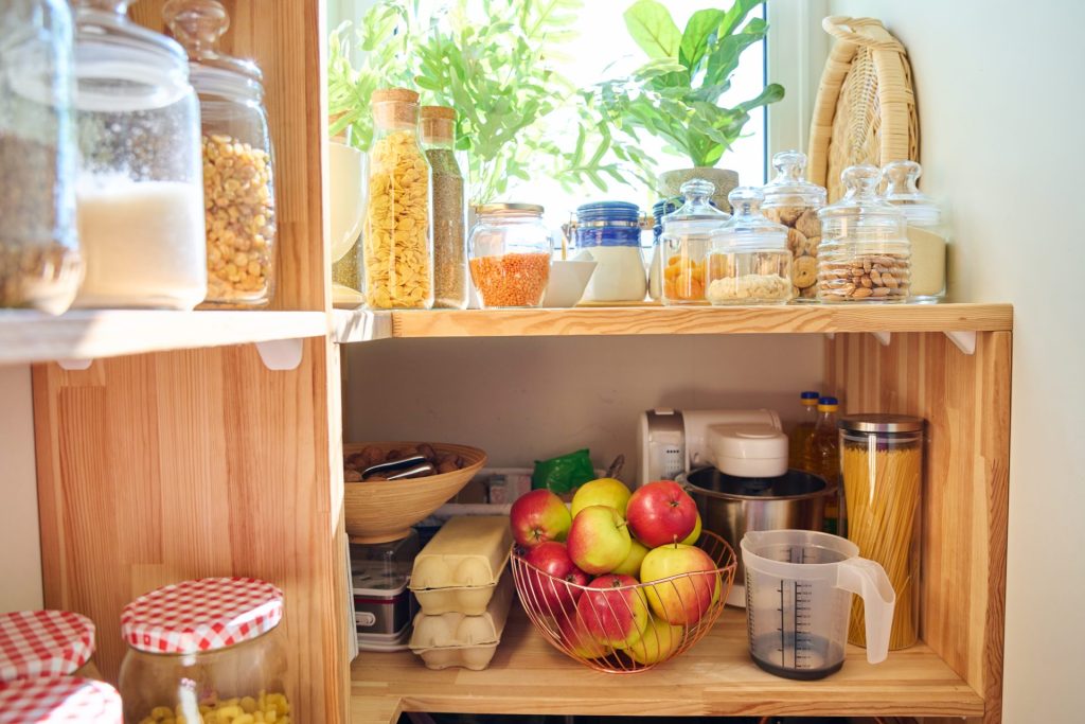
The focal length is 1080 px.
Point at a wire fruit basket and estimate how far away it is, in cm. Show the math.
Pixel: (626, 612)
Endpoints: (533, 620), (726, 598)
Size in the image = sqrt((726 - 533)^2 + (620 - 598)^2) = 194 px
Actual size ≈ 22.3 cm
Depth = focal length * actual size / size in the image = 1080 * 22.3 / 194 = 124.1 cm
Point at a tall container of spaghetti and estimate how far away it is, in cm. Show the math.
Pixel: (886, 510)
Endpoints: (876, 415), (896, 647)
Size in the image = sqrt((896 - 876)^2 + (647 - 415)^2) = 233 px
Actual size ≈ 28.3 cm
Depth = focal length * actual size / size in the image = 1080 * 28.3 / 233 = 131.2 cm
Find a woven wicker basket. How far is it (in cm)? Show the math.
Pixel: (861, 103)
Endpoints: (840, 196), (872, 18)
Size in the image = sqrt((872 - 840)^2 + (196 - 18)^2) = 181 px
Actual size ≈ 24.9 cm
Depth = focal length * actual size / size in the image = 1080 * 24.9 / 181 = 148.6 cm
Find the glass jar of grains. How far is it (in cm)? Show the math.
Pixel: (398, 208)
Endpoints: (396, 88), (398, 307)
Size in the image = sqrt((398 - 396)^2 + (307 - 88)^2) = 219 px
Actual size ≈ 25.5 cm
Depth = focal length * actual size / size in the image = 1080 * 25.5 / 219 = 125.8 cm
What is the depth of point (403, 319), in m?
1.219
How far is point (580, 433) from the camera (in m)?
1.694
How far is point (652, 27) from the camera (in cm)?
167.3
